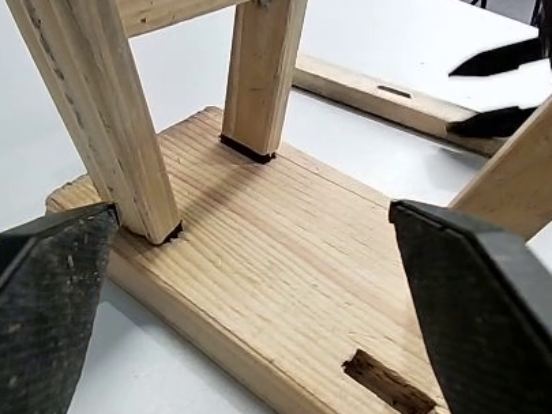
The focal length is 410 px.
* **closest to lens, point column 218, row 305 or point column 282, row 98:** point column 218, row 305
* **less depth (point column 112, row 372 vs point column 382, row 131):** point column 112, row 372
* **depth of point column 8, row 253:** 6.1 cm
* **estimated 3D distance, point column 8, row 253 to point column 218, row 305:** 12.1 cm
* **further back: point column 292, row 255 or point column 34, row 347:** point column 292, row 255
